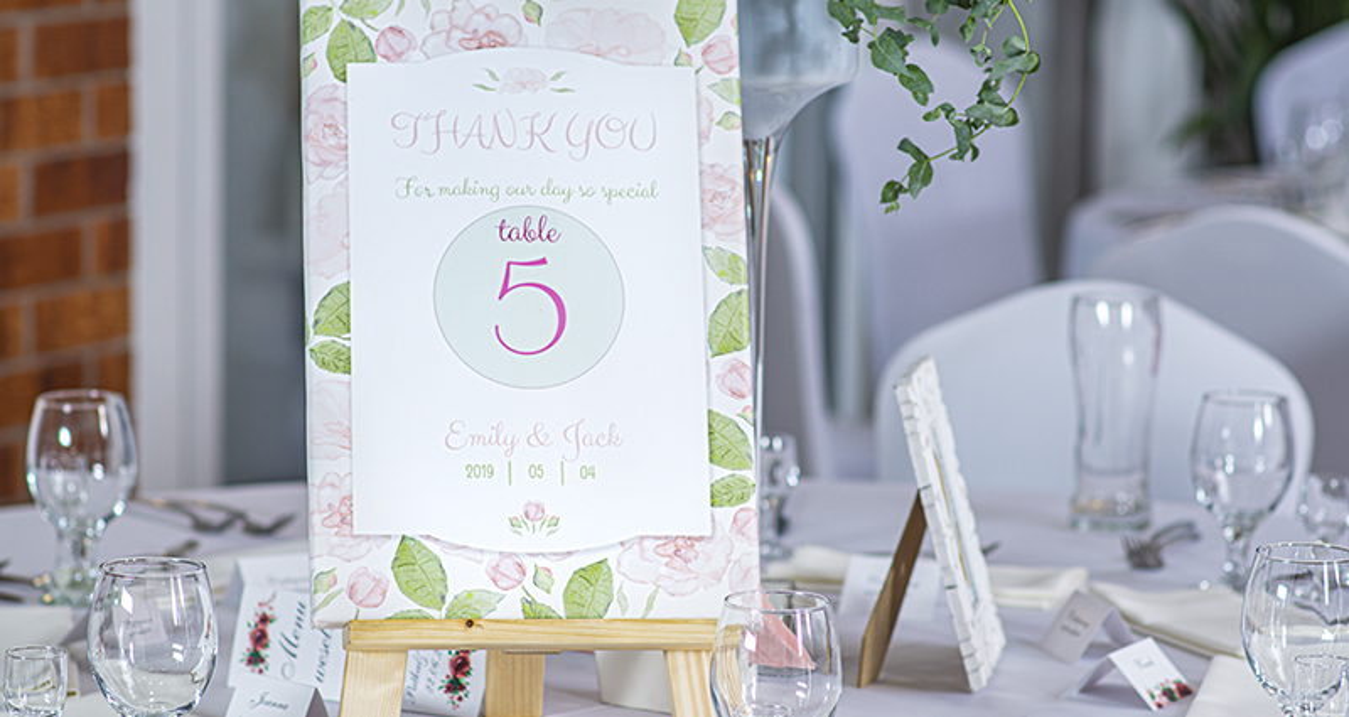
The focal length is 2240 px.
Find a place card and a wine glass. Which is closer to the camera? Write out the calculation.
Place card: at (1142, 673), depth ≈ 132.6 cm
Wine glass: at (80, 478), depth ≈ 151.5 cm
Comparison: 132.6 < 151.5
Closer to the camera: place card
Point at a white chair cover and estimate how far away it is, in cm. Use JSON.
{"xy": [1041, 392], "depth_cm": 208.0}
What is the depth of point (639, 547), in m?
1.231
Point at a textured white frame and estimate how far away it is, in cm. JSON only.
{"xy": [950, 522], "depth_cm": 134.2}
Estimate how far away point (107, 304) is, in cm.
281.3
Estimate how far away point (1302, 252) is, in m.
2.185
